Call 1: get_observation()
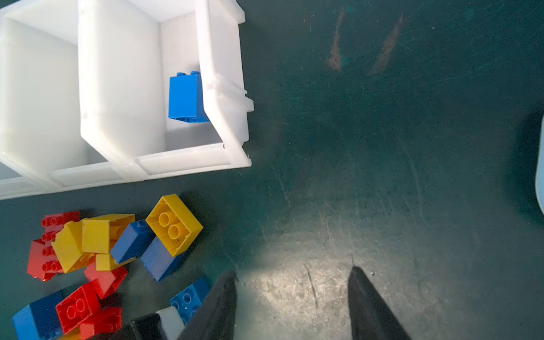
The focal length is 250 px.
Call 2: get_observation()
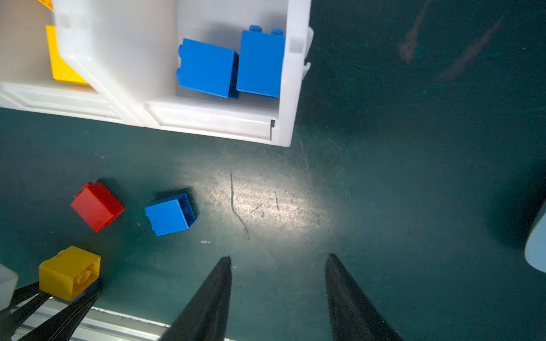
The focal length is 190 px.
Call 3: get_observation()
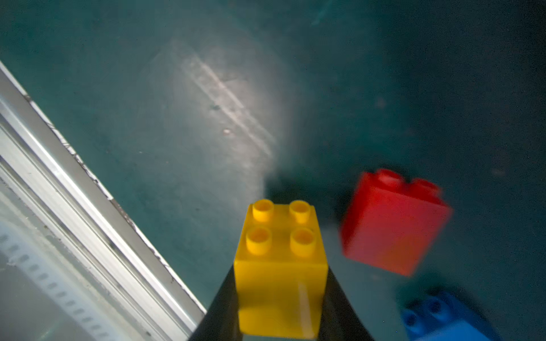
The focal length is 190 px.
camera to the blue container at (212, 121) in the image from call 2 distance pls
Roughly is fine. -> Approx. 14 centimeters
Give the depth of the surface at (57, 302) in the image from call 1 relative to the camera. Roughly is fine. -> Approx. 34 centimeters
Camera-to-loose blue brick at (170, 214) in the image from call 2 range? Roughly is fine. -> Approx. 19 centimeters
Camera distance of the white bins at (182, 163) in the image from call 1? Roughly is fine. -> Approx. 23 centimeters
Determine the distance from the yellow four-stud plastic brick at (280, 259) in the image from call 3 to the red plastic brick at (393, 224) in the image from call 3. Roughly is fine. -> Approx. 6 centimeters
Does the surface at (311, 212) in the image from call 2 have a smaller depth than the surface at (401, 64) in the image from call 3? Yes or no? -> No
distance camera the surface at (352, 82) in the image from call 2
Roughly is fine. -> Approx. 17 centimeters
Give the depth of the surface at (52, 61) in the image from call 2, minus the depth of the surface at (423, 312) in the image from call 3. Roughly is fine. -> 4 centimeters
